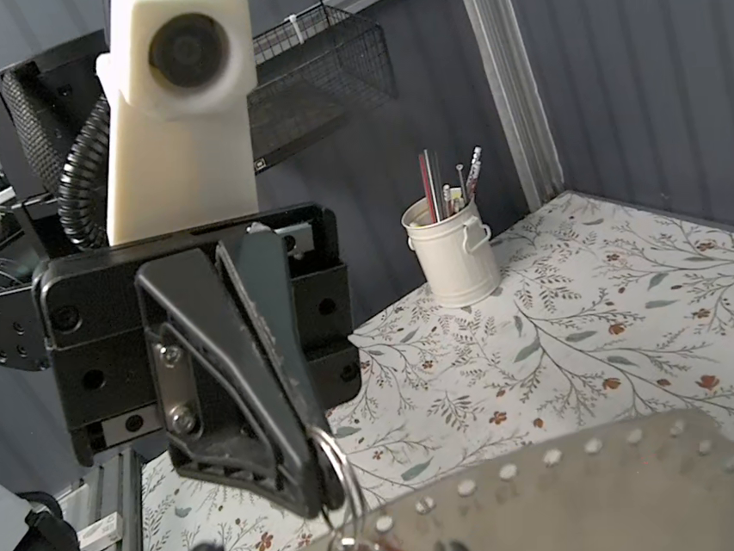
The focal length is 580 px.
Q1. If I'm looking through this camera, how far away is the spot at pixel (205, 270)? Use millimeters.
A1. 165 mm

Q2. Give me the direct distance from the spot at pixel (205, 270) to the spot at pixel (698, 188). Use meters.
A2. 0.707 m

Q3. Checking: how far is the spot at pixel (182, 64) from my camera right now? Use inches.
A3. 5.8 in

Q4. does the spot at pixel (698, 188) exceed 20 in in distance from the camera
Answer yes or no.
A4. Yes

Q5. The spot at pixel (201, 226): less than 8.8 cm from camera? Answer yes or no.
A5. No

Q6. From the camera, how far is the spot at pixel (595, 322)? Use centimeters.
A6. 62.6 cm

